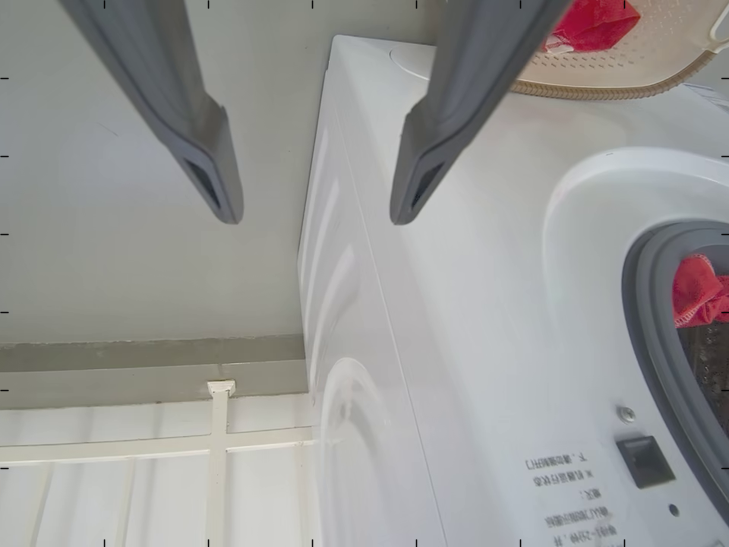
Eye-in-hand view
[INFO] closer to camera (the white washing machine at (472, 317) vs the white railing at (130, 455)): white washing machine
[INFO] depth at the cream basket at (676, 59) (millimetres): 414
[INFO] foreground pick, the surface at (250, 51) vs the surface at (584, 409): surface at (584, 409)
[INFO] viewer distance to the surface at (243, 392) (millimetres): 1160
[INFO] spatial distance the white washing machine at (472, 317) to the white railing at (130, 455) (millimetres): 1084
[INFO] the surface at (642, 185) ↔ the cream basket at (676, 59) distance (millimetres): 186
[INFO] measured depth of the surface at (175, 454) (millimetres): 987
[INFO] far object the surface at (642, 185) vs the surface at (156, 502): surface at (156, 502)
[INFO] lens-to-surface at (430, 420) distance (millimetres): 199
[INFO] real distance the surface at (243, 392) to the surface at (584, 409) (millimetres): 1129
